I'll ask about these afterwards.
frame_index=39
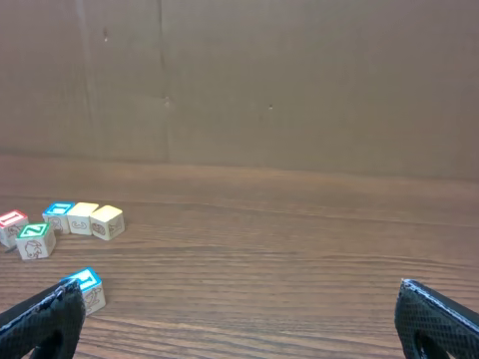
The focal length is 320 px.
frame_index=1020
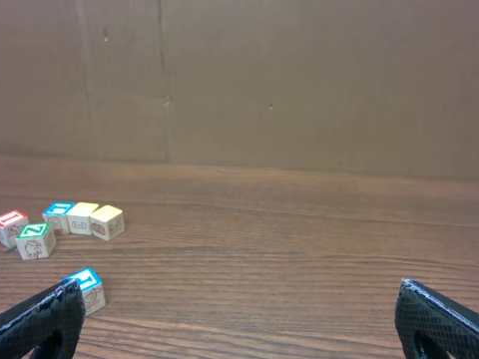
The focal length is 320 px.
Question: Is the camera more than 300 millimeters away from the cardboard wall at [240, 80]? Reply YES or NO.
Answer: YES

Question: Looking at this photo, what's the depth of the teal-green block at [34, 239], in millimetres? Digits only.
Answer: 364

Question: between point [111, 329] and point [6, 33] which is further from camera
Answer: point [6, 33]

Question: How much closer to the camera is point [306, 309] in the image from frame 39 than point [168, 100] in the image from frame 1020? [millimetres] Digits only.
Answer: 271

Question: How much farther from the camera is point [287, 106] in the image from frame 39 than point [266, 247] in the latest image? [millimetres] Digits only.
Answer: 173

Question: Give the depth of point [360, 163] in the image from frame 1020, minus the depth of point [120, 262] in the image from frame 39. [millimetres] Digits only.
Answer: 246

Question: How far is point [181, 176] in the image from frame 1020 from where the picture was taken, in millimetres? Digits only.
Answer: 587

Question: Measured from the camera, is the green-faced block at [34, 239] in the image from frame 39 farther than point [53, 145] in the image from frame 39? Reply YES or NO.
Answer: NO

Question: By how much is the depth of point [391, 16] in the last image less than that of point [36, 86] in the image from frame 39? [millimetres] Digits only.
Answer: 93

